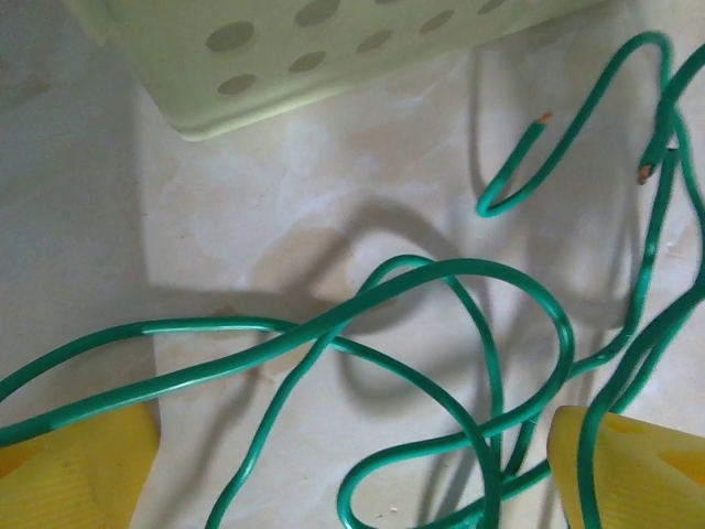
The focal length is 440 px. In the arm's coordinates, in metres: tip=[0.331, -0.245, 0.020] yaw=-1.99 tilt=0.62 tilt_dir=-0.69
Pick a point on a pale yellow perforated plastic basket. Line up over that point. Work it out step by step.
Pale yellow perforated plastic basket: pixel (224, 65)
Going straight down, the gripper lands at: (343, 419)
Offset right in the picture ≈ -0.027 m
Offset up in the picture ≈ 0.063 m
Picture right, in the arm's axes = (cos(yaw), sin(yaw)) = (cos(-1.99), sin(-1.99)) = (-0.407, -0.913)
Picture up, in the arm's axes = (-sin(yaw), cos(yaw)) = (0.913, -0.407)
Move = offset right · picture right + offset up · picture up = -0.027 · (-0.407, -0.913) + 0.063 · (0.913, -0.407) = (0.069, -0.001) m
Target = tip + move = (0.331, -0.245) + (0.069, -0.001) = (0.400, -0.246) m
Length of the move = √(0.069² + (-0.001)²) = 0.069 m
Lined up to begin with (within 0.02 m)? 0.069 ≥ 0.02, so no
